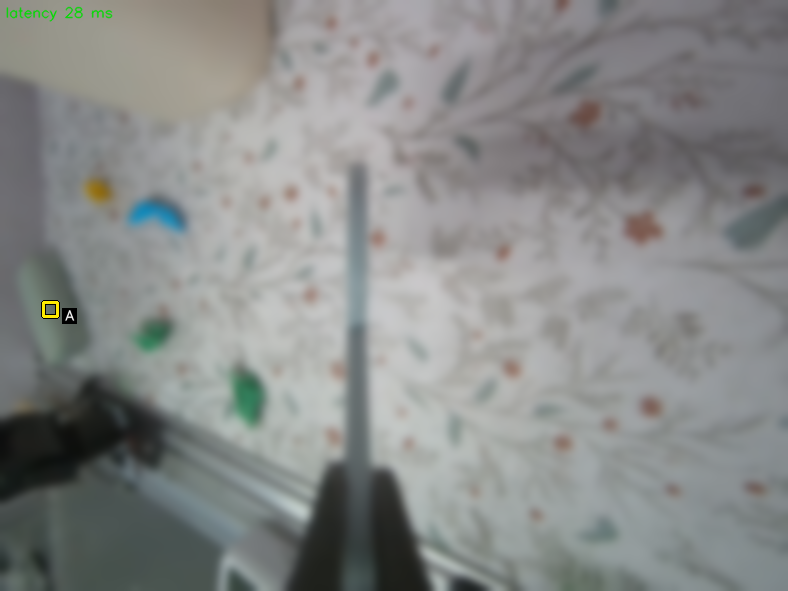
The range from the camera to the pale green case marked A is 55.0 cm.
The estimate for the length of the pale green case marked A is 17.7 cm.
